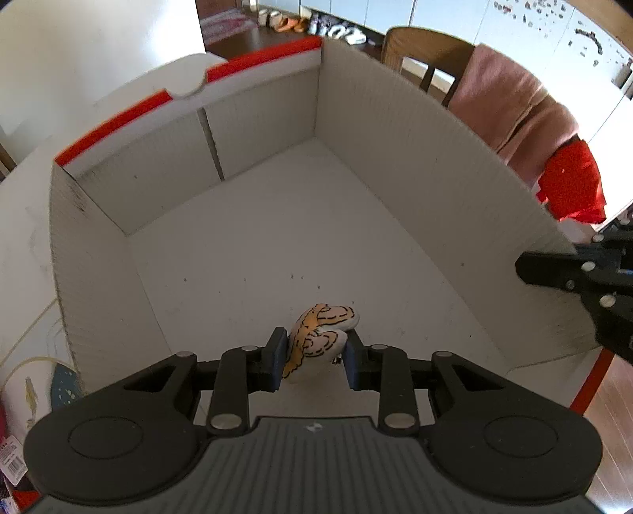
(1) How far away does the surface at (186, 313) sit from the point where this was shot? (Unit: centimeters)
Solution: It's 19.7 centimeters away.
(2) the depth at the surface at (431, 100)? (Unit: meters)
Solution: It's about 0.136 meters away.
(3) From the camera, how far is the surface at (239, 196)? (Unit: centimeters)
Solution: It's roughly 23.7 centimeters from the lens.
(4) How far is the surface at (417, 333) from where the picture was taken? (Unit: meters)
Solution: That's 0.197 meters.
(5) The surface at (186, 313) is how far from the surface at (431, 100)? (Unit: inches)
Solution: ~8.3 inches
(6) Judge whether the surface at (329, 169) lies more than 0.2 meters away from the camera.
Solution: yes
